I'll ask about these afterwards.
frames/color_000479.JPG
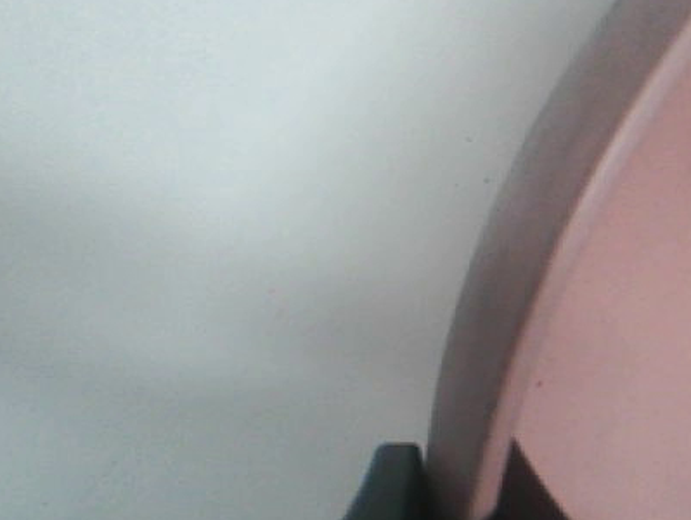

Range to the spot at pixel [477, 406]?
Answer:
about 3.6 inches
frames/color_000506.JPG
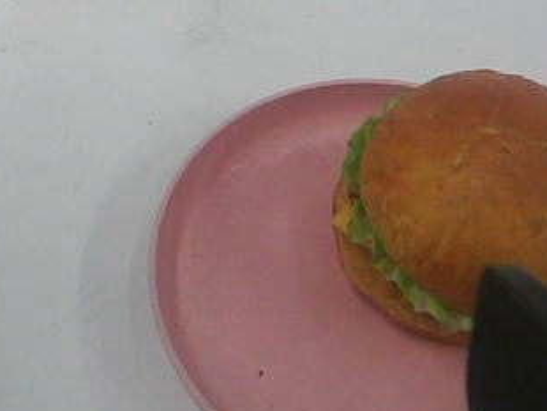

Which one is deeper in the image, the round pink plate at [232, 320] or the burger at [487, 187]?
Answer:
the round pink plate
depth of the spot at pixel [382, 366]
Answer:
about 15.0 inches
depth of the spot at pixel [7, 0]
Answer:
about 20.0 inches
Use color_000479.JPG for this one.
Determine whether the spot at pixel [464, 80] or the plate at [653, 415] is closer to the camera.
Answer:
the plate at [653, 415]
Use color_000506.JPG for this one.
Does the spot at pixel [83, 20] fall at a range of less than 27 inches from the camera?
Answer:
yep
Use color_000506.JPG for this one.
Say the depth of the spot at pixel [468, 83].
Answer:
about 13.2 inches
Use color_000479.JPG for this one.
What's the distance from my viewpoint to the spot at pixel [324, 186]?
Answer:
about 7.5 inches
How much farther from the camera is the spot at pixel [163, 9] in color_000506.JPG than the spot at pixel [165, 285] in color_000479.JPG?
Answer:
12.7 inches
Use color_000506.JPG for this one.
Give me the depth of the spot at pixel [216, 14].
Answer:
about 19.9 inches
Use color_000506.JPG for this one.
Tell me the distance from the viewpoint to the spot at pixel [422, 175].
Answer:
about 12.6 inches
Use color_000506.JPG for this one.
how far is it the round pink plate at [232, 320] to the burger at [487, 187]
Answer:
about 5.2 inches
